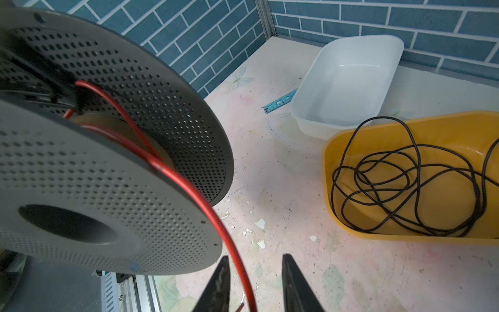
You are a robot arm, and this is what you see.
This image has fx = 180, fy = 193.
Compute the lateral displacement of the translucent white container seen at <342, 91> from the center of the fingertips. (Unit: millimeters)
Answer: right 218 mm
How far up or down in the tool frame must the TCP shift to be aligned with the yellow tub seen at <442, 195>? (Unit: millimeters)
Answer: down 70 mm
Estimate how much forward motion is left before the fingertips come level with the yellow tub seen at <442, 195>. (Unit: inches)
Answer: 5.9 in
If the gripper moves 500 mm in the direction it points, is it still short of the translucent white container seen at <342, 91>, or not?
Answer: no
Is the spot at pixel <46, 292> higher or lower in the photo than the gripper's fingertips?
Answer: lower
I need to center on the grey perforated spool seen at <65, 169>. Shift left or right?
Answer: left
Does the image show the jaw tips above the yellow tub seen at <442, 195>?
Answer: no
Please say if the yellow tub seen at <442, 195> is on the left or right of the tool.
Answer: right
